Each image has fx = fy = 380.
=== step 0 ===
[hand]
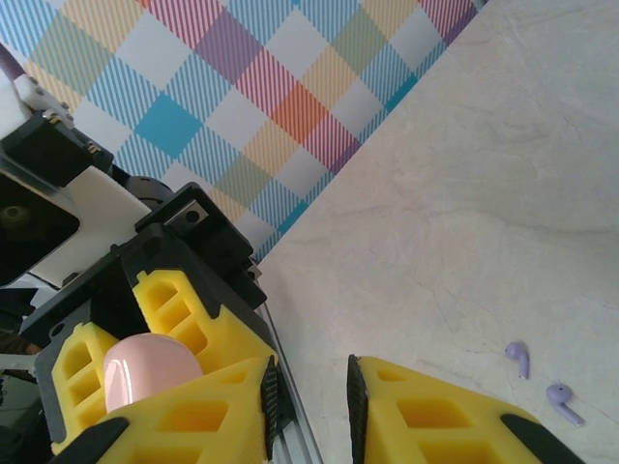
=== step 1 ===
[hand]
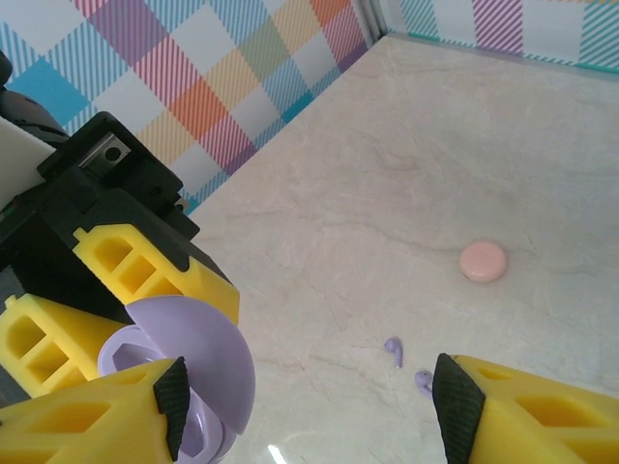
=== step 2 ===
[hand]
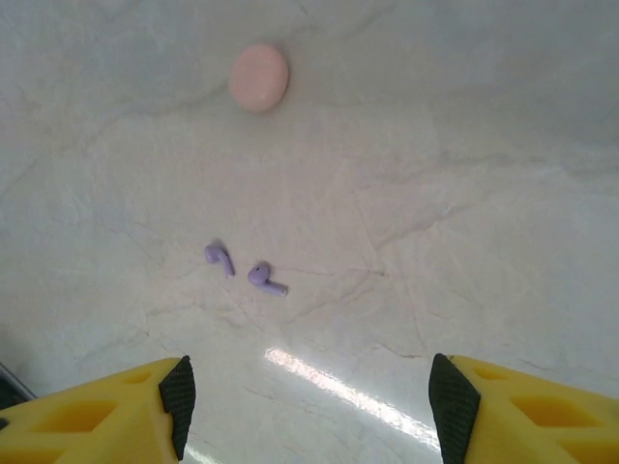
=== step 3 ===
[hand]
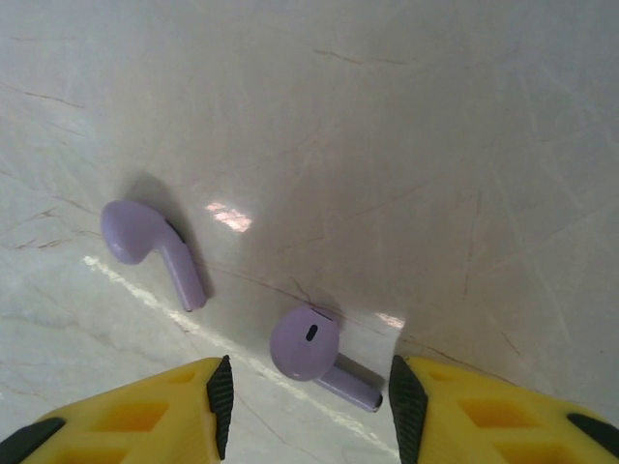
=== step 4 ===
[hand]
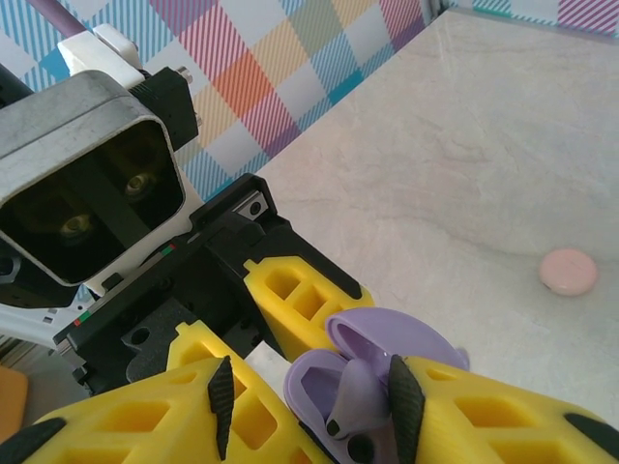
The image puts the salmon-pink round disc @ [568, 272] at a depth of 380 mm.
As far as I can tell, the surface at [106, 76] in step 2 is 395 mm from the camera.
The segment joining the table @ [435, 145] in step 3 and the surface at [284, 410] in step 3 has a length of 81 mm.
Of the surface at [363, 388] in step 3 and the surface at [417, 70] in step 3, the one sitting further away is the surface at [363, 388] in step 3.
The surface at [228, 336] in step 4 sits 163 mm from the camera.
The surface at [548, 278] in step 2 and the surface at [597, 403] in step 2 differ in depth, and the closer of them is the surface at [597, 403] in step 2.
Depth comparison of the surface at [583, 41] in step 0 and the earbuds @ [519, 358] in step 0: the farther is the surface at [583, 41] in step 0.
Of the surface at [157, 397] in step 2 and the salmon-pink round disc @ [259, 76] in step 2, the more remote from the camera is the salmon-pink round disc @ [259, 76] in step 2.
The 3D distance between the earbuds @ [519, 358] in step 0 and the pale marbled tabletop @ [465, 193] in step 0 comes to 227 mm.
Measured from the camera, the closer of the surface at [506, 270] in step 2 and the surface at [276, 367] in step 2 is the surface at [506, 270] in step 2.
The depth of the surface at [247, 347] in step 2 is 299 mm.
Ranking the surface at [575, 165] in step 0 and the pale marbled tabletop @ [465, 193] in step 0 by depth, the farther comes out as the pale marbled tabletop @ [465, 193] in step 0.
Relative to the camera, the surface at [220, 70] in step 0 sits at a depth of 664 mm.
